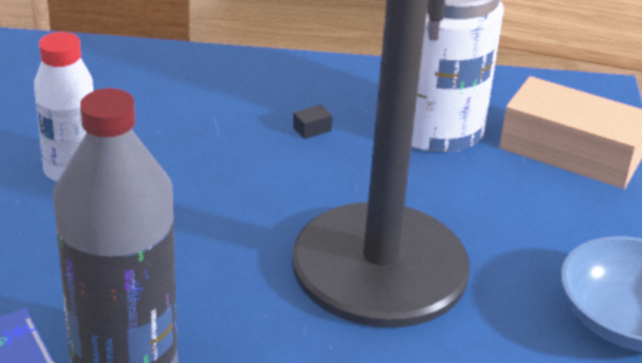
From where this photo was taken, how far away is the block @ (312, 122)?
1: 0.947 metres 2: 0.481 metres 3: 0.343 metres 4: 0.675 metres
1
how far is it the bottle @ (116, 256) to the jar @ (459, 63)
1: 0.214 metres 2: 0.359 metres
2
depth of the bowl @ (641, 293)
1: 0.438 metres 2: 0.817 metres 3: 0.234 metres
2
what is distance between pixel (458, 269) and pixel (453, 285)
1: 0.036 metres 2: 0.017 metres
2
